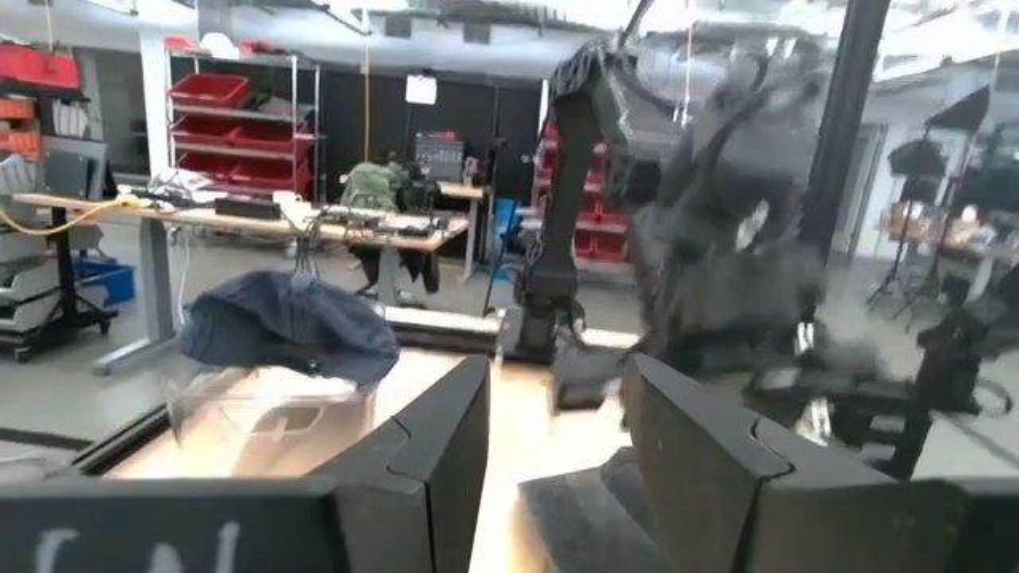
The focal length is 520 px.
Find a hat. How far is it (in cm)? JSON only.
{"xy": [274, 319], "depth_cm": 48.9}
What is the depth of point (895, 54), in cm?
358.6
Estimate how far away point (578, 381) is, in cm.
28.5
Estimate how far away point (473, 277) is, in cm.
428.7
